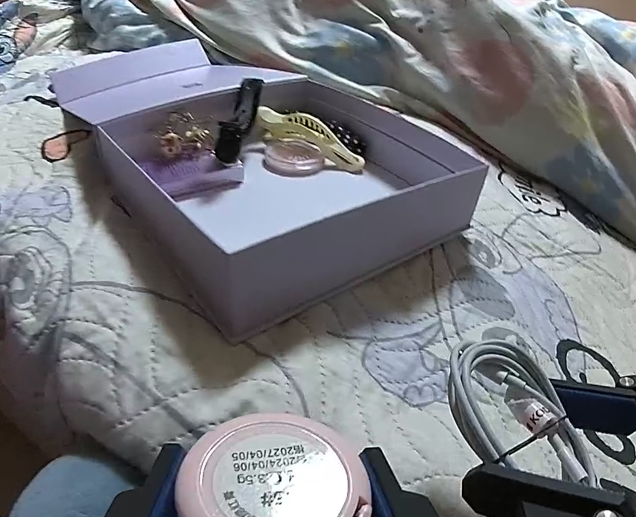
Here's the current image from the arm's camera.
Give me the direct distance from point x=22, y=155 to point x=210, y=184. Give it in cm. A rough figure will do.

21

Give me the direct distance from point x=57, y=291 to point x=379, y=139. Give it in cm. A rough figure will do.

30

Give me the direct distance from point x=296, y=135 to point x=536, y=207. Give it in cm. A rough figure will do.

27

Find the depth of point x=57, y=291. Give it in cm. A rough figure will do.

21

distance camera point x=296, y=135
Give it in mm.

372

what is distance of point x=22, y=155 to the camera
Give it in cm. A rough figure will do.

34

